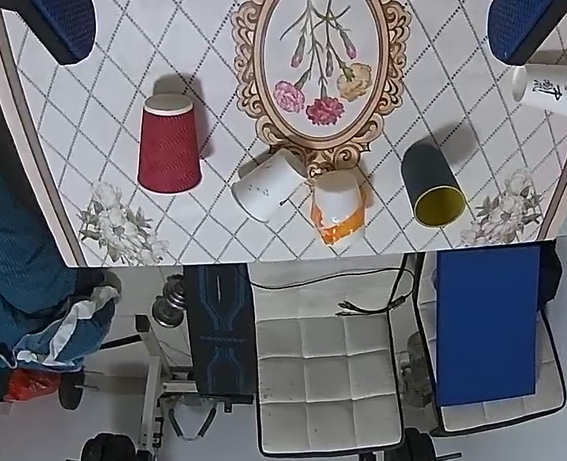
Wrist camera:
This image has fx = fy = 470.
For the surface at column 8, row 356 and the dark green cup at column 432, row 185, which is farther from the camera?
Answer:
surface at column 8, row 356
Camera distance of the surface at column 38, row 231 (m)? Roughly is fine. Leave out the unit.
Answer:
1.41
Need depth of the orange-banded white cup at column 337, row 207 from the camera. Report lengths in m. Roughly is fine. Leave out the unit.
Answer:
0.60
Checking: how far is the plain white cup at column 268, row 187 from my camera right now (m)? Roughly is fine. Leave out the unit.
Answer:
0.57
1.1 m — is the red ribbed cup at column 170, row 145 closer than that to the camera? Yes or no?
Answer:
yes
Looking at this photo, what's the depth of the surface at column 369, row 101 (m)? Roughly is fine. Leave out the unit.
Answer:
0.57
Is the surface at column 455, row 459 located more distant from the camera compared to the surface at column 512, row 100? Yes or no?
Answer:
yes
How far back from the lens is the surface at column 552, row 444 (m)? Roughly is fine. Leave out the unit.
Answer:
1.22
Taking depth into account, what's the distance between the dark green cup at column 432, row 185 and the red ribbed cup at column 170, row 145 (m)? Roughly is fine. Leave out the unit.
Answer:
0.31
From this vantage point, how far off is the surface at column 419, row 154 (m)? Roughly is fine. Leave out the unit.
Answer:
0.60
